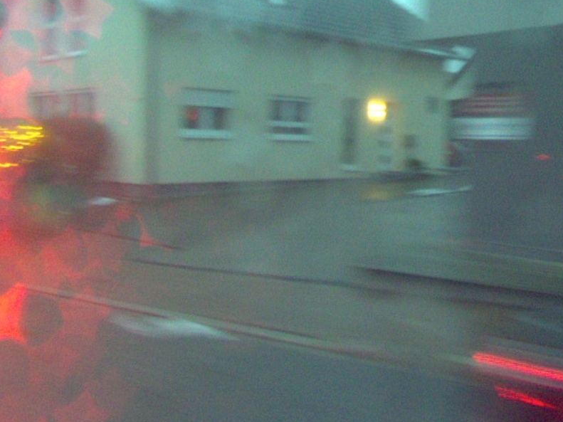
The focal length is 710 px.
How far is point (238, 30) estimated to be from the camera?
17.4m

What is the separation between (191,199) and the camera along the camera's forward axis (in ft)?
53.2

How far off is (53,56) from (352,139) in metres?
8.66

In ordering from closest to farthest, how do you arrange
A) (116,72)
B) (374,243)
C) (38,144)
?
(374,243) → (38,144) → (116,72)

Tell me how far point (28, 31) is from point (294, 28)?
297 inches

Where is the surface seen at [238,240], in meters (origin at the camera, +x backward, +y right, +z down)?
(-11.60, -0.70, 0.46)

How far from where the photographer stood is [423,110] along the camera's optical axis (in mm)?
23034

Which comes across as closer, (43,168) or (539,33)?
(539,33)

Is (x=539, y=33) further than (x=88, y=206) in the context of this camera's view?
No

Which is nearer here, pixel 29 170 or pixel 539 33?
pixel 539 33

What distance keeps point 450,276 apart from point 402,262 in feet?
2.35

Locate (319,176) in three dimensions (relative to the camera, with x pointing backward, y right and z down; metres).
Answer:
(-19.88, 1.08, -0.94)

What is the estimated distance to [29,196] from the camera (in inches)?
595

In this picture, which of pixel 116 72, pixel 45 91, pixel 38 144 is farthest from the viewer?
pixel 45 91

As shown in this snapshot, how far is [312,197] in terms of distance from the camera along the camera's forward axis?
16067 mm

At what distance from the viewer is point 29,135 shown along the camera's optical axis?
14.9 m

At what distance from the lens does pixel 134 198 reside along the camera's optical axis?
1540 cm

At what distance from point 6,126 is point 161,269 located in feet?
21.8

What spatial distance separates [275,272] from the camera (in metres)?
9.23

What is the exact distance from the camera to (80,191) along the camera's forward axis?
1589 centimetres

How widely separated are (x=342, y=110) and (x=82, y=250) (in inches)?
400

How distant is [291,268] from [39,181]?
8.31 metres

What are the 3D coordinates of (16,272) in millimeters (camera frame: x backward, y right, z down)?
(-10645, -3913, 881)
